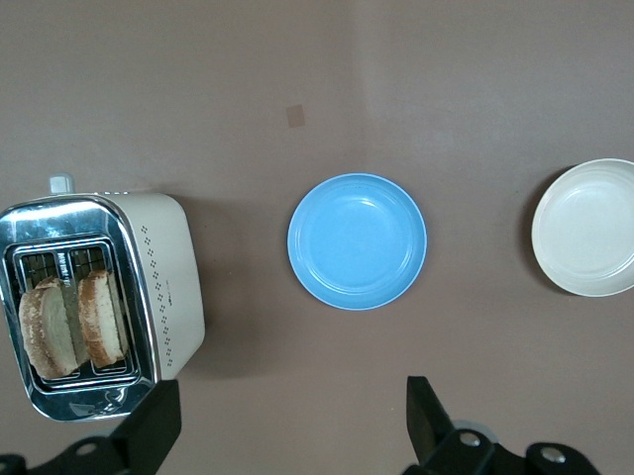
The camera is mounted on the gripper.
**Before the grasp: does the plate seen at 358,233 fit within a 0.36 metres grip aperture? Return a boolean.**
true

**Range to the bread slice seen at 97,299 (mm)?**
Depth: 373 millimetres.

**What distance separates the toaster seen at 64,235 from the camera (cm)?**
It's roughly 39.1 centimetres from the lens.

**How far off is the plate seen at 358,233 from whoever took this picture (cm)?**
Depth: 56.4 centimetres.

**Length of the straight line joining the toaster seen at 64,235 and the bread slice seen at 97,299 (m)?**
The distance is about 0.080 metres.

